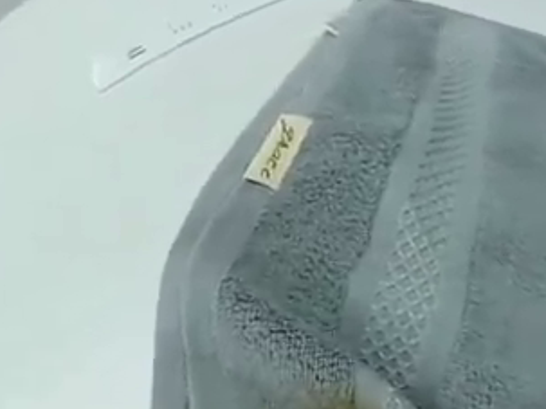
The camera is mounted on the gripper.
(1) For pixel column 321, row 399 and pixel column 314, row 69, which is farther from the camera?
Solution: Pixel column 314, row 69
(2) Is the gap between the camera and pixel column 110, row 402 smaller than 20 centimeters?
Solution: Yes
(3) Give me the depth of pixel column 202, row 249.
Solution: ~14.7 centimeters
(4) What is the depth value of pixel column 49, row 377?
Solution: ~14.2 centimeters
(5) Length of the straight line joining pixel column 100, row 318 and pixel column 49, row 377?
Solution: ~4.1 centimeters
